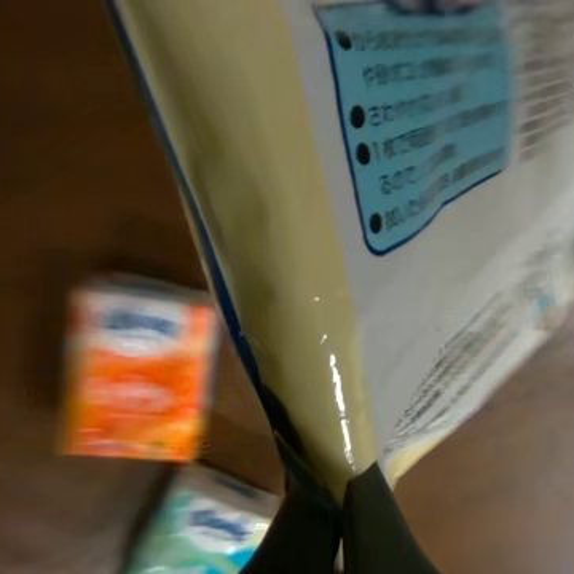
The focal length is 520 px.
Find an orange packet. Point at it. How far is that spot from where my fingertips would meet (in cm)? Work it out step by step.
Where the fingertips would meet: pixel (339, 471), depth ~ 9.5 cm
Orange packet: pixel (142, 340), depth ~ 20.7 cm
Forward = object depth - fingertip depth = 20.7 - 9.5 = 11.2 cm
Right of the fingertips ~ -8.0 cm
Down from the fingertips ~ -1.3 cm
Total distance = sqrt(forward**2 + right**2 + down**2) = sqrt(11.2**2 + (-8.0)**2 + (-1.3)**2) = 13.8 cm
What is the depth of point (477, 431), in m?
0.279
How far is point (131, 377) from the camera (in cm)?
21.0
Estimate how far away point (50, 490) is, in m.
0.248
